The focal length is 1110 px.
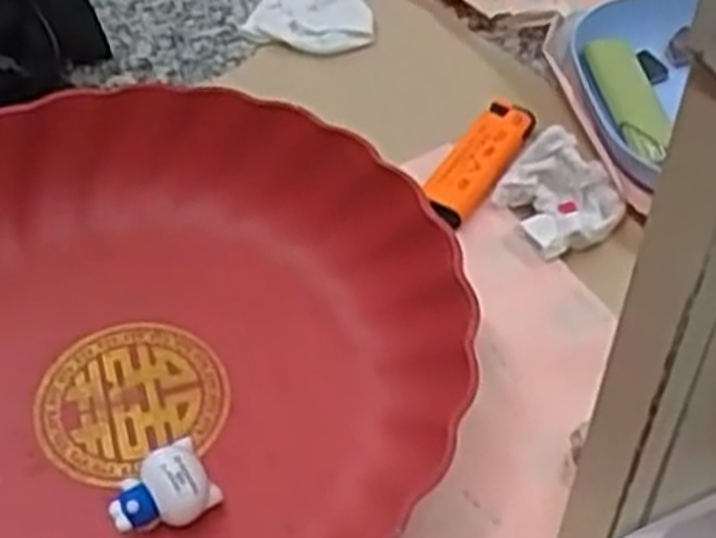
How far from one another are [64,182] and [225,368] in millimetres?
116

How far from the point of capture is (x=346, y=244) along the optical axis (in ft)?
1.512

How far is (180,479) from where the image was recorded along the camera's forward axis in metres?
0.375

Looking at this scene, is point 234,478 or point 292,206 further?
point 292,206

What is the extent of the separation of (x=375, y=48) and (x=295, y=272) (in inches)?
6.41

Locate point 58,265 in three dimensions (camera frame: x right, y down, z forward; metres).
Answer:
(-0.126, -0.002, 0.467)

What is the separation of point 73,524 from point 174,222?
5.66 inches

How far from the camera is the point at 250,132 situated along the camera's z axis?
1.554 feet

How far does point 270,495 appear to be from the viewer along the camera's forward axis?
395 mm

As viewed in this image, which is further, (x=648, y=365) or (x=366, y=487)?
(x=366, y=487)

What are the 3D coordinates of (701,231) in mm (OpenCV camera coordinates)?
(75, -8, 241)

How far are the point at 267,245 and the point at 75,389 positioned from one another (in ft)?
0.326

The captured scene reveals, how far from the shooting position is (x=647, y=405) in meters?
0.292

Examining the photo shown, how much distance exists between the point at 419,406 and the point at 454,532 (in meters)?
0.045

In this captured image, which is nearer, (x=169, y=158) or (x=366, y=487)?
(x=366, y=487)

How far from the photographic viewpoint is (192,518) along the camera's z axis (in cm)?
38.1

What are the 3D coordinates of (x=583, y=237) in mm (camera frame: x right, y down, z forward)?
(96, -13, 471)

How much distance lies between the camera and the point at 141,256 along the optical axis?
0.473m

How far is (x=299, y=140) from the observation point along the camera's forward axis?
0.464 m

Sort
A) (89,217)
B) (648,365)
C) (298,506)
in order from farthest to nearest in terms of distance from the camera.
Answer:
1. (89,217)
2. (298,506)
3. (648,365)

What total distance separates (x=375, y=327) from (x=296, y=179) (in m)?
0.073

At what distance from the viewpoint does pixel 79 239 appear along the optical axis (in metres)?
0.474

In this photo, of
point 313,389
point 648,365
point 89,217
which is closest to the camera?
point 648,365
